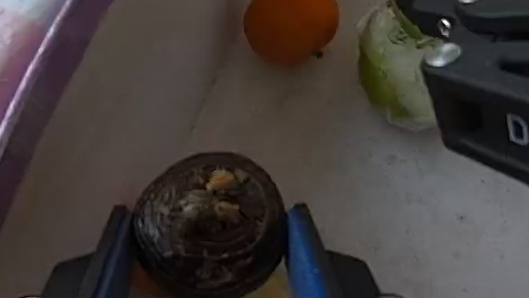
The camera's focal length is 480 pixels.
In the camera image, the small orange near (293, 13) is present on which side of the dark wrinkled round fruit near (207, 223): left or right? -> right
Suppose scene points in front of the lens get negative z values. Which object's z is the minimum of the two, the dark wrinkled round fruit near (207, 223) or the small orange near (293, 13)? -> the small orange
If a spotlight sweeping sideways lit the dark wrinkled round fruit near (207, 223) first and then the small orange near (293, 13), which way was it moving, right or left? -> right
